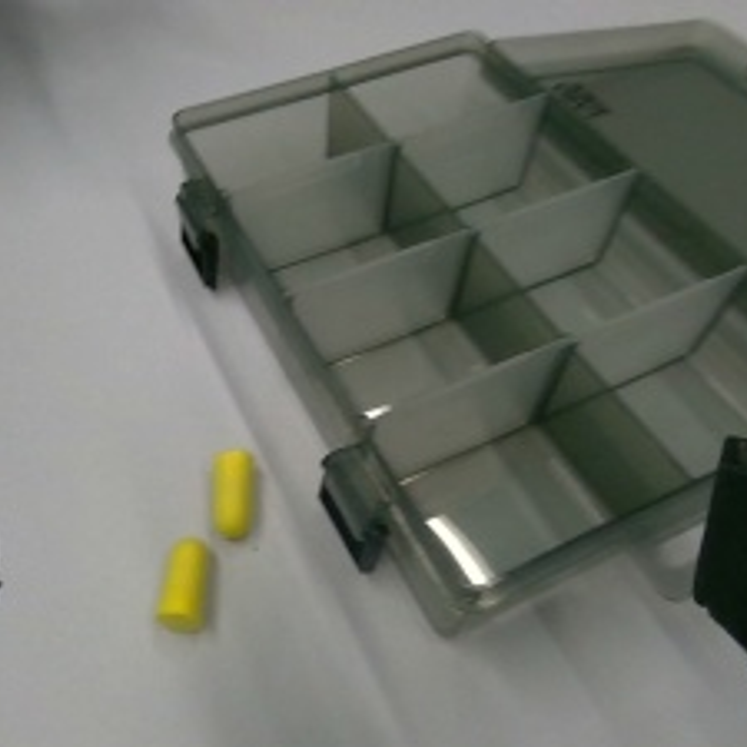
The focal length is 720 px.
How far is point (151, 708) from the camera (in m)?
0.185
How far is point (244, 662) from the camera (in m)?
0.191
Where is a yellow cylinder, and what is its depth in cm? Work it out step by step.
Position in the image: (187, 569)
Endpoints: (179, 628), (189, 539)
Size in the image = √((189 - 179)² + (628 - 539)²) = 90 px
Physical size ≈ 2.4 cm
Depth = focal length · physical size / size in the image = 720 · 2.4 / 90 = 19.2 cm
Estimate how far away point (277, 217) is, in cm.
24.9
